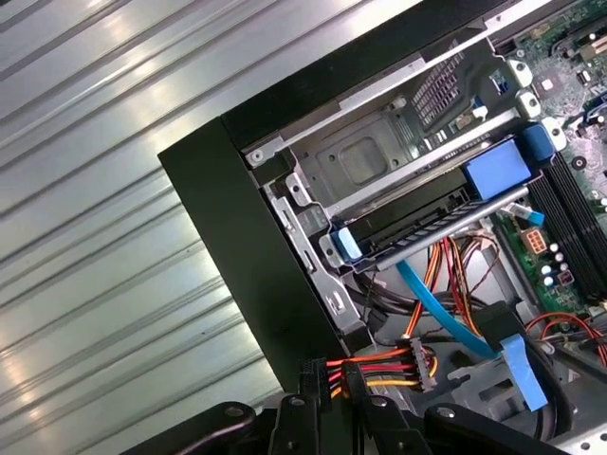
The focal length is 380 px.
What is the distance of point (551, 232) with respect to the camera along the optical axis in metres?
0.315

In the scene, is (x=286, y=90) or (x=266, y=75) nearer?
(x=286, y=90)

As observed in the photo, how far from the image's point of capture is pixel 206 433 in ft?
0.306

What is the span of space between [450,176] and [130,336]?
12.90 inches

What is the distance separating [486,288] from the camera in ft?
1.101

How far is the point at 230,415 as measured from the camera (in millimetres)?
101

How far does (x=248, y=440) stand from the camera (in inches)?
3.96

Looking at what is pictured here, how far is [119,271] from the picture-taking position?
14.37 inches

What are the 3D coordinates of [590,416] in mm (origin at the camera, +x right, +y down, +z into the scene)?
(178, 114, 230)

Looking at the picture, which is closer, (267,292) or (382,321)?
(267,292)

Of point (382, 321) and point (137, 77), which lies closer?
point (382, 321)

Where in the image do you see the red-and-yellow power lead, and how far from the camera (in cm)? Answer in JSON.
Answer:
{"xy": [389, 368], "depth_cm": 17.4}

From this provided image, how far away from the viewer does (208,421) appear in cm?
9.8

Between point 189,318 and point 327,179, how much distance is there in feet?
0.617

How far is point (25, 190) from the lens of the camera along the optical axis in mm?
368

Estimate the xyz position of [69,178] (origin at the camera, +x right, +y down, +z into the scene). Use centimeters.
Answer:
(-23.0, -5.3, 36.6)

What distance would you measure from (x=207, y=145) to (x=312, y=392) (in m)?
0.118
